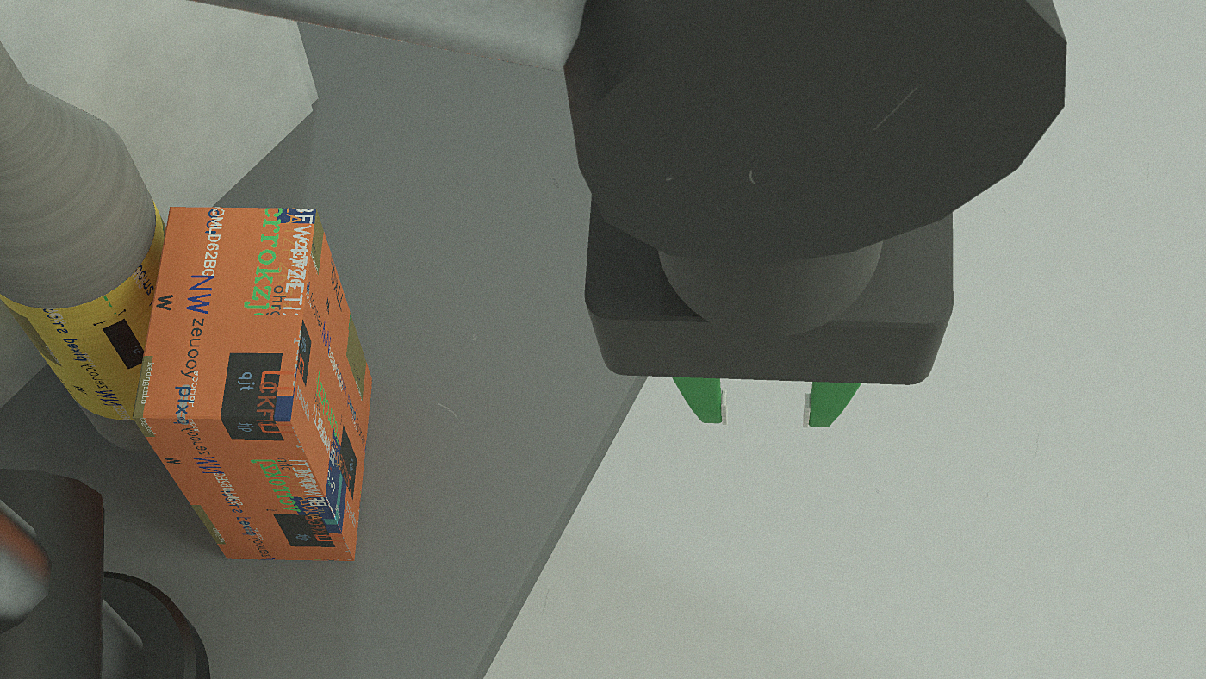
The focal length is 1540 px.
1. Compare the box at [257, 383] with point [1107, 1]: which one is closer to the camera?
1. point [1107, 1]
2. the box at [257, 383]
2. the box at [257, 383]
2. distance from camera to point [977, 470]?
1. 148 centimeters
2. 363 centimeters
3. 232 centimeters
1. 148 centimeters
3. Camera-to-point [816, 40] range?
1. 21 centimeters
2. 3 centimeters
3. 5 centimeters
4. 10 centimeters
1. 21 centimeters
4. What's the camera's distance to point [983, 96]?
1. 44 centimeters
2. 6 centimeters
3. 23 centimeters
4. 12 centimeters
3. 23 centimeters
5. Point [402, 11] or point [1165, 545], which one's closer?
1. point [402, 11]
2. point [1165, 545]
1. point [402, 11]
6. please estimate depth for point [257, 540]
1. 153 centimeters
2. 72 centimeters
2. 72 centimeters
